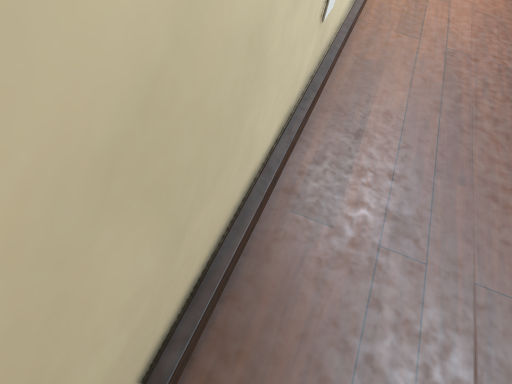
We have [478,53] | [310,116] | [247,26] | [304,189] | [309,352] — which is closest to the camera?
[247,26]

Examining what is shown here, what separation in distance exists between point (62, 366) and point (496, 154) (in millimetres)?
1515

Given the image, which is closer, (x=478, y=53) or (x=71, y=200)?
(x=71, y=200)

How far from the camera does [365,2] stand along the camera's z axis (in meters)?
2.087

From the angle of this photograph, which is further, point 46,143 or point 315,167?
point 315,167

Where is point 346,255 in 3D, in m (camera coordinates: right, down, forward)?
(0.239, 0.167, 1.019)

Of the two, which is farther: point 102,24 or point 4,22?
point 102,24

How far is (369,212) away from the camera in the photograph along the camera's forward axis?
113.1 cm

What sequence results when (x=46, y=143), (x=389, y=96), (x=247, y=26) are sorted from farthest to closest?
(x=389, y=96) → (x=247, y=26) → (x=46, y=143)

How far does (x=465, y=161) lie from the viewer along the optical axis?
135.4 centimetres

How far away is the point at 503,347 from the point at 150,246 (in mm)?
889

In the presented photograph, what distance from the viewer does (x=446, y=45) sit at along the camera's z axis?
6.394 ft

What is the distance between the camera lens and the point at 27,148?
221 millimetres

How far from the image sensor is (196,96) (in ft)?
1.424

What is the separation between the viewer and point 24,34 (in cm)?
19.1

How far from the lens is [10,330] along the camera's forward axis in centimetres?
26.9

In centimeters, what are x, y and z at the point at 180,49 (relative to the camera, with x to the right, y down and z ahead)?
(-6.9, -13.1, 35.5)

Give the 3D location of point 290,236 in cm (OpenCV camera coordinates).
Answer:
(9.2, 11.9, 103.3)

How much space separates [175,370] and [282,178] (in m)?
0.643

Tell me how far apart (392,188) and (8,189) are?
1.143 m

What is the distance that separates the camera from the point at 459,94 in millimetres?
1650

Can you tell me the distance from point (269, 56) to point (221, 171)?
22.4 centimetres

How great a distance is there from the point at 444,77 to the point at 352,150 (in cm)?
76.6
